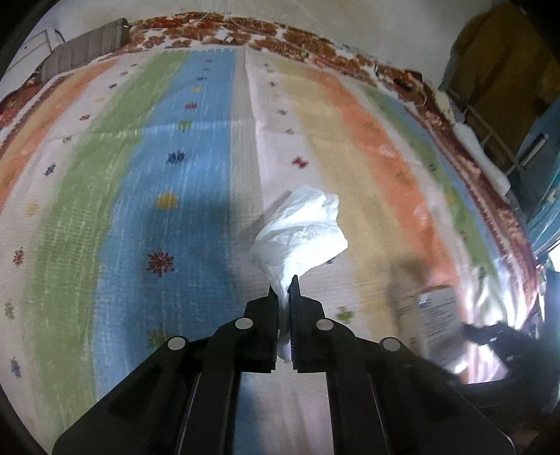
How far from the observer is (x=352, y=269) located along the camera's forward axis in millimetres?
193

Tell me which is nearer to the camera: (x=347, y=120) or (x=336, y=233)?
(x=336, y=233)

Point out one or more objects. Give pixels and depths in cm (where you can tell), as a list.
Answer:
- white roll (475, 150)
- crumpled white tissue (301, 230): 14.9 cm
- striped bedspread (140, 195): 16.6 cm
- grey striped pillow (88, 52)

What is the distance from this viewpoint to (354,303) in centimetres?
17.4

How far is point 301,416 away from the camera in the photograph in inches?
4.42

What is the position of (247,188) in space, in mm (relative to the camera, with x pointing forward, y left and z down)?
(203, 35, -42)

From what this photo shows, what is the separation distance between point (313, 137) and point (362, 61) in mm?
715

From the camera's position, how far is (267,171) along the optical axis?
221 millimetres

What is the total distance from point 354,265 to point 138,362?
20.0cm

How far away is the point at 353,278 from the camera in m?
0.188

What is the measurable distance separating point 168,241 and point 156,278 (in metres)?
0.032

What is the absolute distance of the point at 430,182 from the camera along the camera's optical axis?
1.140 ft

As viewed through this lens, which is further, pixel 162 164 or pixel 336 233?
pixel 162 164

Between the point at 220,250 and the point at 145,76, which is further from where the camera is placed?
the point at 145,76

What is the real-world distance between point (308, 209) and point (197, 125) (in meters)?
0.186

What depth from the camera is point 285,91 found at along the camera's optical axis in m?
0.339

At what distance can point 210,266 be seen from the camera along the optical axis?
15.5 cm

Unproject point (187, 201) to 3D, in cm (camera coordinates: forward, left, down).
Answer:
(17.8, 8.6, -2.7)
